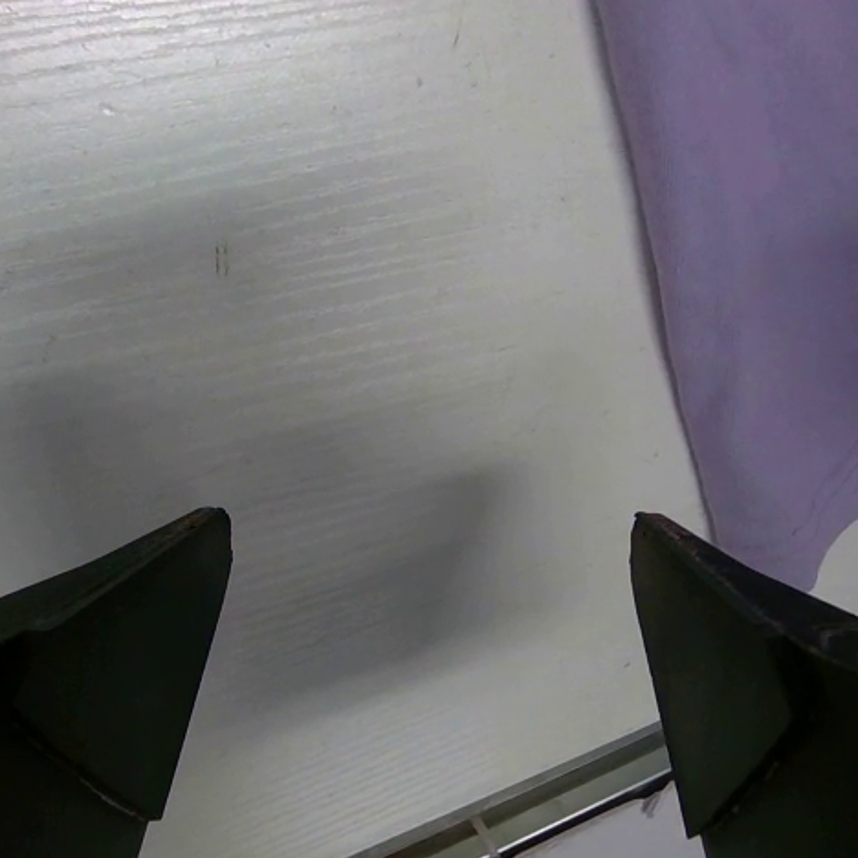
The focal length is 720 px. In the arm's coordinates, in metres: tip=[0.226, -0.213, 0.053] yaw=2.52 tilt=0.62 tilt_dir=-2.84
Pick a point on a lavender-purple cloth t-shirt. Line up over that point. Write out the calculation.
Lavender-purple cloth t-shirt: at (842, 156)
Going straight down, the gripper lands at: (367, 452)
Gap right in the image ≈ 0.141 m
Gap up in the image ≈ 0.070 m
Image right, in the arm's axes = (cos(yaw), sin(yaw)) = (cos(2.52), sin(2.52)) = (-0.813, 0.582)
Image up, in the arm's axes = (-sin(yaw), cos(yaw)) = (-0.582, -0.813)
Move = gap right · image right + gap up · image up = 0.141 · (-0.813, 0.582) + 0.070 · (-0.582, -0.813) = (-0.155, 0.025) m
Goal = tip + move = (0.226, -0.213) + (-0.155, 0.025) = (0.071, -0.188) m
Length of the move = √((-0.155)² + 0.025²) = 0.157 m
Lined up before the move (within 0.02 m)? 0.157 ≥ 0.02, so no
